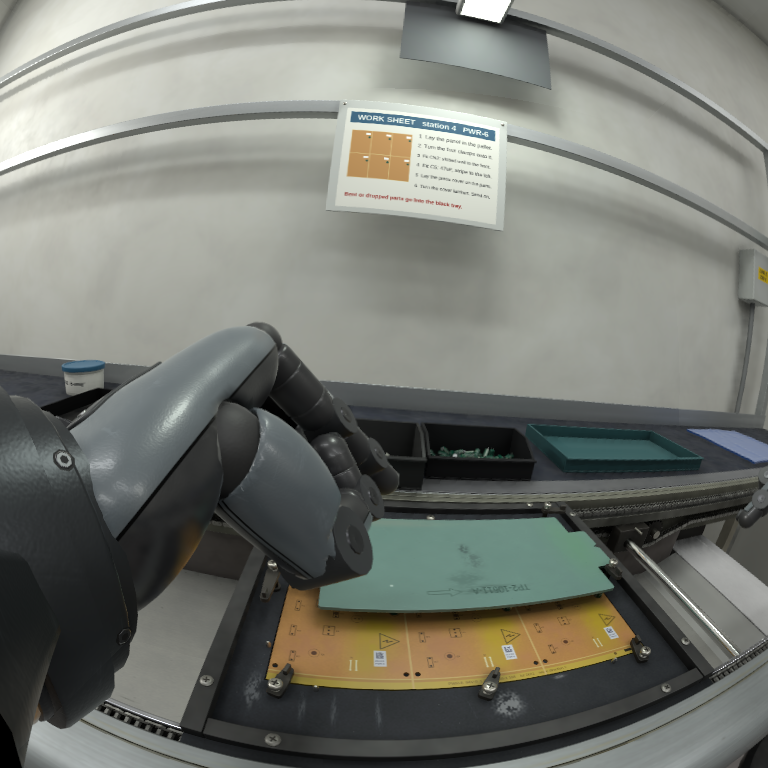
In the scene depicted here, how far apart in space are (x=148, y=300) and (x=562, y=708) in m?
0.945

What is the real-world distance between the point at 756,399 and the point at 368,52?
1.583 metres

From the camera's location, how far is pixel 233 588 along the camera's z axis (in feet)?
1.197

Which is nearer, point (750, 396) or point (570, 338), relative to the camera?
point (570, 338)

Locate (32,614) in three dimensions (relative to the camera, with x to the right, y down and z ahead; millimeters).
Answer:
(-31, 20, 18)

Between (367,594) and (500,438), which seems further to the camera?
(500,438)

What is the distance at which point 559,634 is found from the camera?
0.189 meters

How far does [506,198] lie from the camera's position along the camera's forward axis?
0.719 m

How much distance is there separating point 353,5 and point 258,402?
1.068m

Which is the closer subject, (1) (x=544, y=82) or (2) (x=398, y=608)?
(2) (x=398, y=608)

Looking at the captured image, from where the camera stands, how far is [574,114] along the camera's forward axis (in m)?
0.674

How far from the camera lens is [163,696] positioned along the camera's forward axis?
20.2 centimetres

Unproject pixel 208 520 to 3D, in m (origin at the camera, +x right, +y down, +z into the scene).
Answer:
(-0.036, 0.028, 0.068)

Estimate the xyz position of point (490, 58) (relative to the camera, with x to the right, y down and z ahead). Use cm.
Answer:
(23.1, -70.7, 57.8)

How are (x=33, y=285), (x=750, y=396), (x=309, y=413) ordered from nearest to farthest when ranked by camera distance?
1. (x=309, y=413)
2. (x=33, y=285)
3. (x=750, y=396)

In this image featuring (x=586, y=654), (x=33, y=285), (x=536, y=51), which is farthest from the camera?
(x=33, y=285)

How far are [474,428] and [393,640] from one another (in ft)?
1.059

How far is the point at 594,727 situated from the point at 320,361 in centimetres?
73.9

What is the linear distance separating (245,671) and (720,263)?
1332 mm

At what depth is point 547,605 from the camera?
0.218 m

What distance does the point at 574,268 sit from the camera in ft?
2.473

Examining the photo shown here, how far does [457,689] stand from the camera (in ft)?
0.500

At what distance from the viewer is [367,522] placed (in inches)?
4.89
